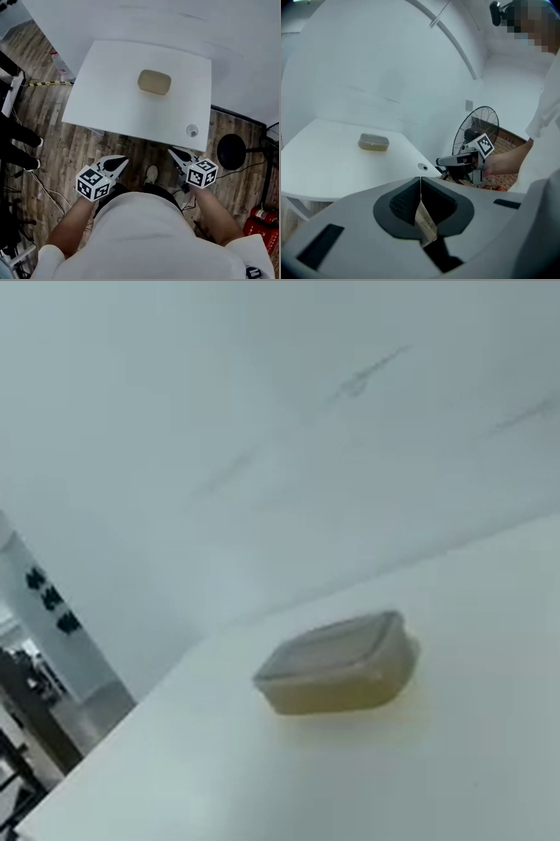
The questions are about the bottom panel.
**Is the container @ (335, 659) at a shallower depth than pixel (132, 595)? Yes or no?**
yes

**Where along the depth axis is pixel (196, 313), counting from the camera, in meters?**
about 0.650 m

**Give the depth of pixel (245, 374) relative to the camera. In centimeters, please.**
about 67.0 cm

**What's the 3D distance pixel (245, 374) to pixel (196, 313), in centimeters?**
about 13.7 cm

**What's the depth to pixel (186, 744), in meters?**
about 0.481 m

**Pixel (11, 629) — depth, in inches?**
about 158.0 in

